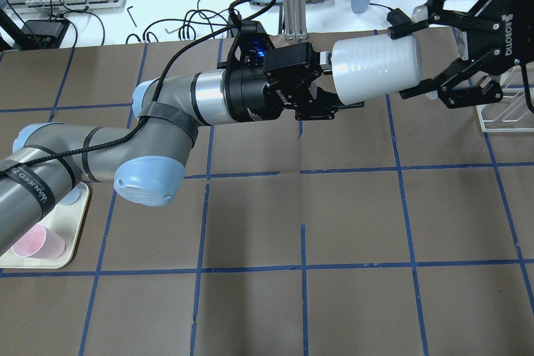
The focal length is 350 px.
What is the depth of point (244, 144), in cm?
92.6
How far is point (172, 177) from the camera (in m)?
0.437
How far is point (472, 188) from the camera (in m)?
0.841
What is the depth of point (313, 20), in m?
1.214
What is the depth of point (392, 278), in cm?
76.8
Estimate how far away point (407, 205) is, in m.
0.831
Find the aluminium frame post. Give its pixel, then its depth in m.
(295, 13), 0.979 m
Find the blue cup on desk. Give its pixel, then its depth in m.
(359, 7), 1.190 m
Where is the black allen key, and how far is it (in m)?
(128, 9), 1.290 m
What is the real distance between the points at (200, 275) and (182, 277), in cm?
4.1
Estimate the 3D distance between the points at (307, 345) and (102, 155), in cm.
54.2
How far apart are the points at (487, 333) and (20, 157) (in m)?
0.853
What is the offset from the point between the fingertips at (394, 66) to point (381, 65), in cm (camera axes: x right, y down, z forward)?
-1.9, 0.6, -2.0
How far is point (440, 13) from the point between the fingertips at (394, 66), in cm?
6.5
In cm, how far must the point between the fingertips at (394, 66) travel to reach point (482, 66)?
8.7
